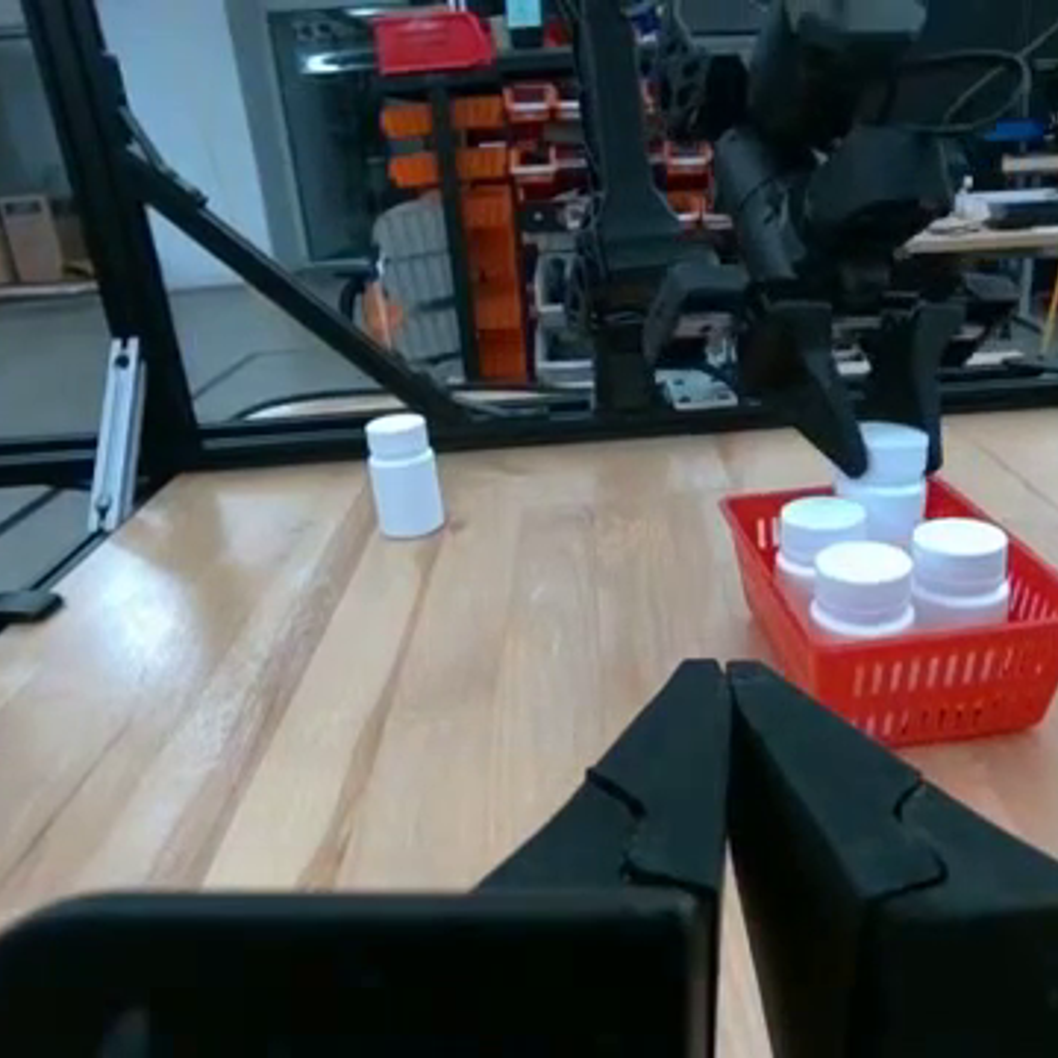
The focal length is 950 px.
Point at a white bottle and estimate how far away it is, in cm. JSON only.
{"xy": [407, 498], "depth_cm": 58.8}
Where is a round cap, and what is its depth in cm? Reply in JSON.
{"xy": [827, 518], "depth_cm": 40.5}
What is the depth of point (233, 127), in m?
4.72
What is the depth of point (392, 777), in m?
0.38
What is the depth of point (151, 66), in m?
4.58
